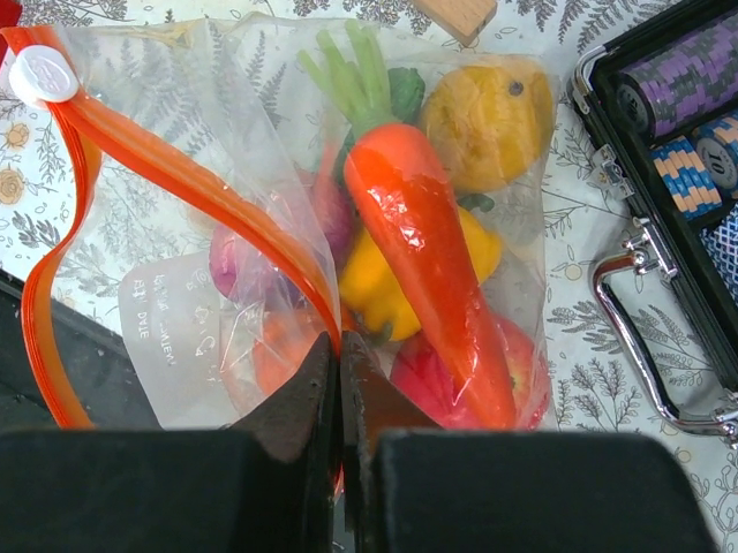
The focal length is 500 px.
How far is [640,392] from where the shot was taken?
0.287 m

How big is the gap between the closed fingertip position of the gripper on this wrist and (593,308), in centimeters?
19.7

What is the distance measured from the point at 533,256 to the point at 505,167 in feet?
0.241

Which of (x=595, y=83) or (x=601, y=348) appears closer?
(x=595, y=83)

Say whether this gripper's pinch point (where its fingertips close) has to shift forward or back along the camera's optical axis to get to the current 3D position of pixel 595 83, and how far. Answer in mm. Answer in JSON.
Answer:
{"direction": "forward", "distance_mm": 105}

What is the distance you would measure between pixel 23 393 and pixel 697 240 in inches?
17.70

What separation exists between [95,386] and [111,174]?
15.5cm

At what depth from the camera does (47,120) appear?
0.357 meters

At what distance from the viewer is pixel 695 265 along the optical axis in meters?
0.244

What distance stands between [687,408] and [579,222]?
0.389 ft

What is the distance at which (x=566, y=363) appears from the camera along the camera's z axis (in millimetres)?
295

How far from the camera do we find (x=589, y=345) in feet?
0.958

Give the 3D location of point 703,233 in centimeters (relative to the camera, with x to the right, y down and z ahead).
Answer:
(17.1, -2.2, 26.3)

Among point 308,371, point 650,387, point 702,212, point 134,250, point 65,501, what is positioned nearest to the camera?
point 65,501

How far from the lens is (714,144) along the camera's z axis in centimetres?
24.6

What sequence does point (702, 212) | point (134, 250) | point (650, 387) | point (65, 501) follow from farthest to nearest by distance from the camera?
point (134, 250)
point (650, 387)
point (702, 212)
point (65, 501)

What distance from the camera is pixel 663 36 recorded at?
0.251 metres

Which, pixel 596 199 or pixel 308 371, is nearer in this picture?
pixel 308 371

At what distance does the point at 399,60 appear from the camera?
30.5 cm

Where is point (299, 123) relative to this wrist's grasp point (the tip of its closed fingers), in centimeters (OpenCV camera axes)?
(-3.5, -11.5, 16.1)

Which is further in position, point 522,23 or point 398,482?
point 522,23

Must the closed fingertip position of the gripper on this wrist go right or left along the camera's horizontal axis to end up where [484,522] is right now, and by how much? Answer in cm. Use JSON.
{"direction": "right", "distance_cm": 1.6}

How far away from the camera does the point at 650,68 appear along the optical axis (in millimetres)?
243

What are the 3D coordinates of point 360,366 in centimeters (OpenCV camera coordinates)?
(-0.2, 2.0, 11.3)

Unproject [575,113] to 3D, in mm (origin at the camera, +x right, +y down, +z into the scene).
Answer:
(118, -93, 291)

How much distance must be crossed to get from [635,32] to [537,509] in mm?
284

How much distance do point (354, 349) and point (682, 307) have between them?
220 millimetres
